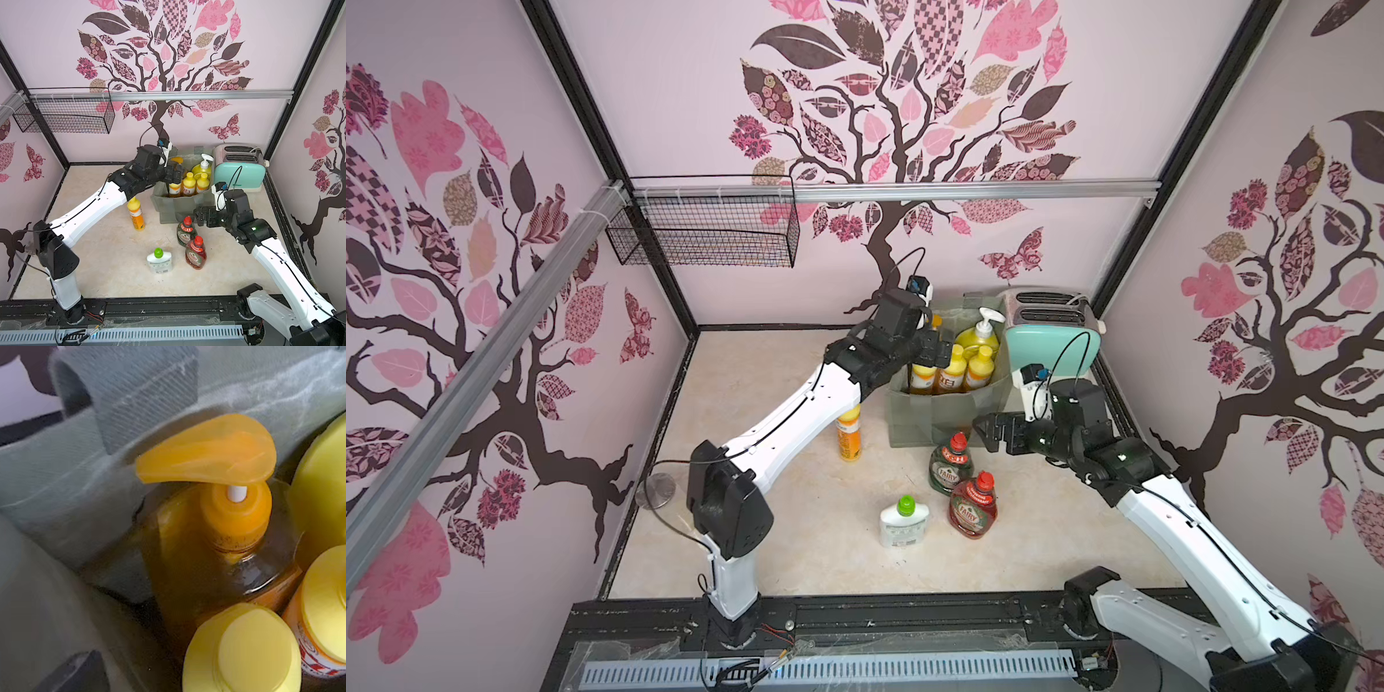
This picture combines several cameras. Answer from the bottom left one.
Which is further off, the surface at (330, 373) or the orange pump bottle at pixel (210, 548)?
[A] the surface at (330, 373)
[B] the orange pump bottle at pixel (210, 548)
B
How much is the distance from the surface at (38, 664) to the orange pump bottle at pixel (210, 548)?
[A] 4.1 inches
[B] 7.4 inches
A
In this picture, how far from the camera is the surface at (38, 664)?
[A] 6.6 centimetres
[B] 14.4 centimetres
B
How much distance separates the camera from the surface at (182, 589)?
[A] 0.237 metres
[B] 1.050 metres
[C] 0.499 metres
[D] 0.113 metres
A
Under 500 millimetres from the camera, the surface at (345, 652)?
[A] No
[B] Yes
B
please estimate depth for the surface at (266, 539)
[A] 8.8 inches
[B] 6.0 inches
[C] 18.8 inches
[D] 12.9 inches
A
